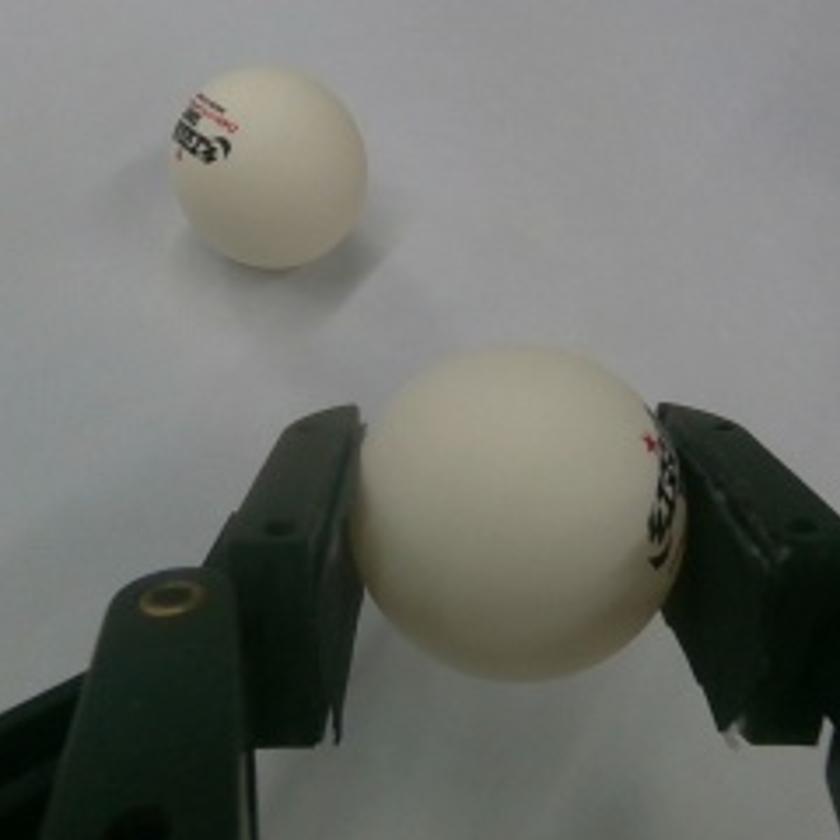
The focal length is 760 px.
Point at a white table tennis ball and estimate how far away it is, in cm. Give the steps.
Location: (267, 138)
Edges: (269, 68), (269, 267)
Apparent span = 267 - 68 = 199 px
Real span ~ 3.8 cm
Distance from the camera = focal length * real span / apparent span = 760 * 3.8 / 199 = 14.5 cm
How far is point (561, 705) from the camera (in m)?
0.139
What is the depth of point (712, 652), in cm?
7.6
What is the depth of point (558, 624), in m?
0.068
